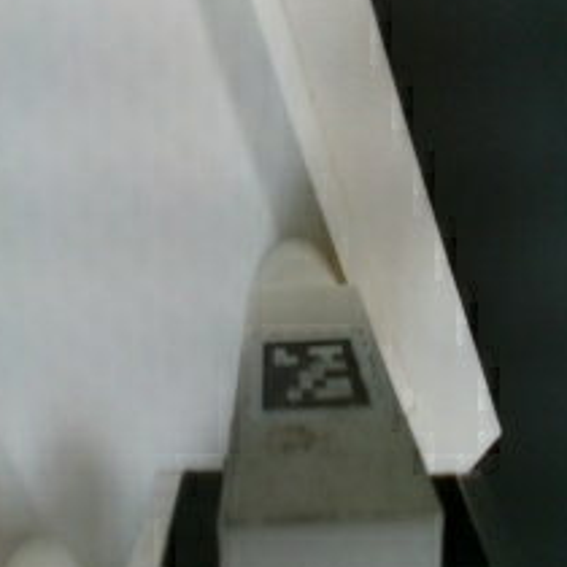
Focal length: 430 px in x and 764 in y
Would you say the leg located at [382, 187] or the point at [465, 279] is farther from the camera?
the point at [465, 279]
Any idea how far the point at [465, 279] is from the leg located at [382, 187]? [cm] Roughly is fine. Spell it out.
five centimetres
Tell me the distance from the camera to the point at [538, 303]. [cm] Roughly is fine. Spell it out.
sixteen centimetres
